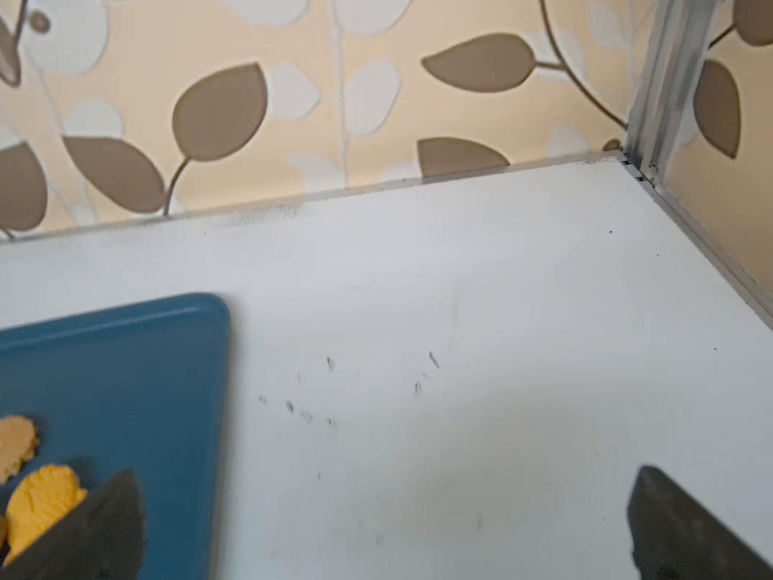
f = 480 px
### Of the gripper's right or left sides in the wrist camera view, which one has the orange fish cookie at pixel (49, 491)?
left

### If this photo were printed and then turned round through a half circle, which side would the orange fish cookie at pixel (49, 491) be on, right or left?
right

